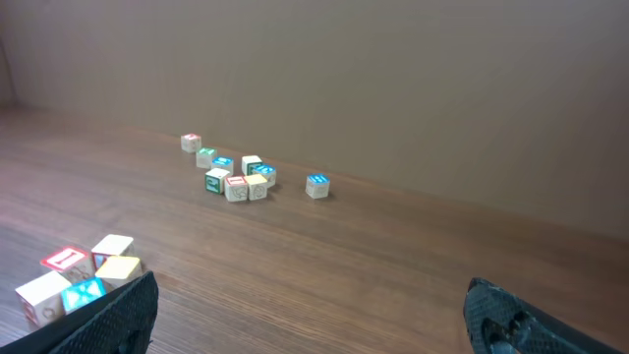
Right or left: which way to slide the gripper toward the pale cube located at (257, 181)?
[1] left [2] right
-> 1
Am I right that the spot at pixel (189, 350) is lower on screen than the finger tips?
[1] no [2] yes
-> 2
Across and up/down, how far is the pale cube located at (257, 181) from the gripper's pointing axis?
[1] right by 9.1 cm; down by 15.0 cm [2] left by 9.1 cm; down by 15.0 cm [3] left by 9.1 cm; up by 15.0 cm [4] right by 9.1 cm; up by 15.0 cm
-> 2
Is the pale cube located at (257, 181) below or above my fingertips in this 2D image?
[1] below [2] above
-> 2
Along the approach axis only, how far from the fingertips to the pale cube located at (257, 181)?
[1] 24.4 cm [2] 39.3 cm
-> 2
